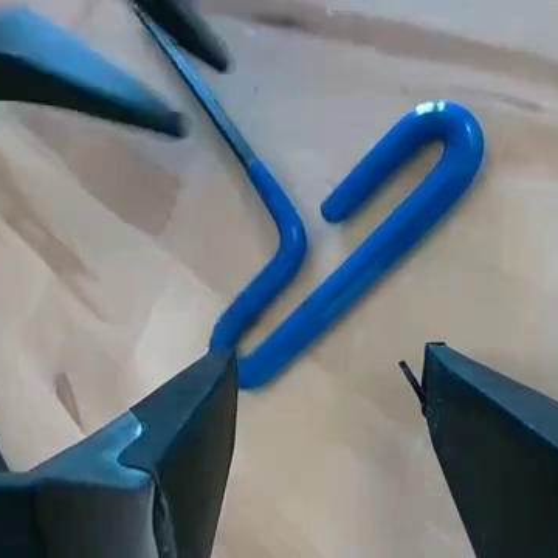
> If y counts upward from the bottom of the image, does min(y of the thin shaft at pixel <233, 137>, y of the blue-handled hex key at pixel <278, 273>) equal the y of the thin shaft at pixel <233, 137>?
no
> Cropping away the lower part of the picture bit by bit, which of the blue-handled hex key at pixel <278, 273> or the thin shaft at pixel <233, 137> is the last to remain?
the thin shaft
